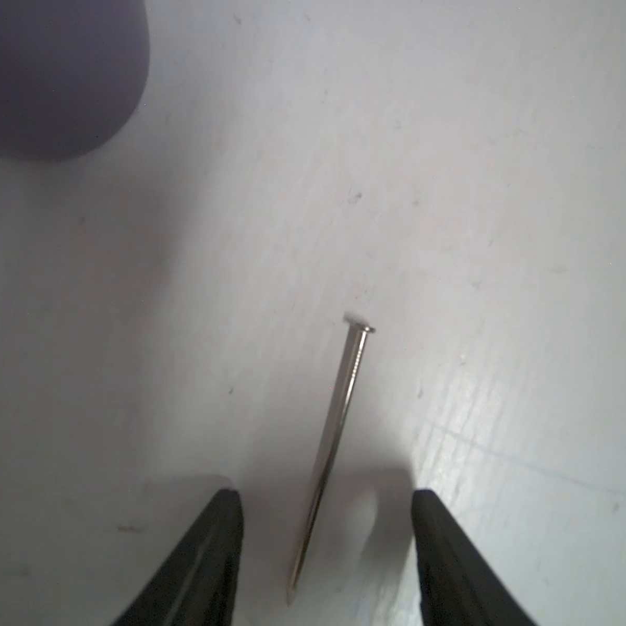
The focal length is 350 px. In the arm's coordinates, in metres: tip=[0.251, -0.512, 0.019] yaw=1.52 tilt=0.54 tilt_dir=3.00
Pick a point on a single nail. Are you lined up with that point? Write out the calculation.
Single nail: at (337, 422)
Going straight down, the gripper lands at: (331, 499)
Error right in the image ≈ 0.002 m
Error up in the image ≈ 0.020 m
Image right, in the arm's axes = (cos(yaw), sin(yaw)) = (cos(1.52), sin(1.52)) = (0.051, 0.999)
Image up, in the arm's axes = (-sin(yaw), cos(yaw)) = (-0.999, 0.051)
Move = error right · image right + error up · image up = 0.002 · (0.051, 0.999) + 0.020 · (-0.999, 0.051) = (-0.020, 0.003) m
New position = tip + move = (0.251, -0.512) + (-0.020, 0.003) = (0.231, -0.509) m
Length of the move = √((-0.020)² + 0.003²) = 0.02022 m
Lined up (within 0.02 m)? 0.02022 ≥ 0.02, so no
